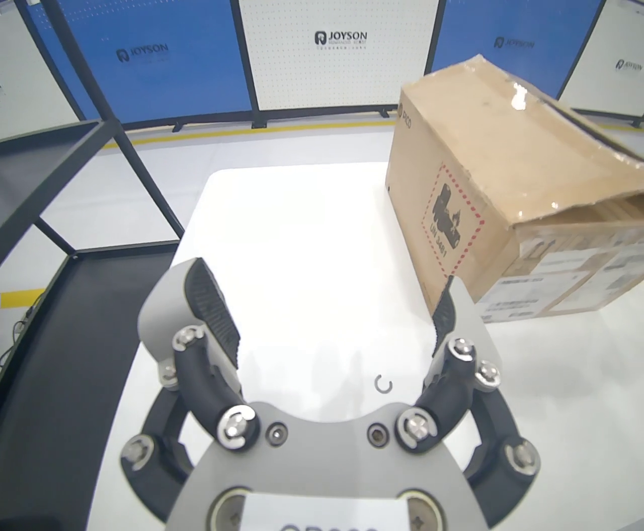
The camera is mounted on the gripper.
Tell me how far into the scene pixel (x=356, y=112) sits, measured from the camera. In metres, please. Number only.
2.170

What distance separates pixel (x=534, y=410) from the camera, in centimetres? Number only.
22.5

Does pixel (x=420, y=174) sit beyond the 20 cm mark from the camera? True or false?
True

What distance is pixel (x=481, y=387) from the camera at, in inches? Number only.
2.9

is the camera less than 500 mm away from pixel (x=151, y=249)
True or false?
False

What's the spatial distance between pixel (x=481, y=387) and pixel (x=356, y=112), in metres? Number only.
2.558

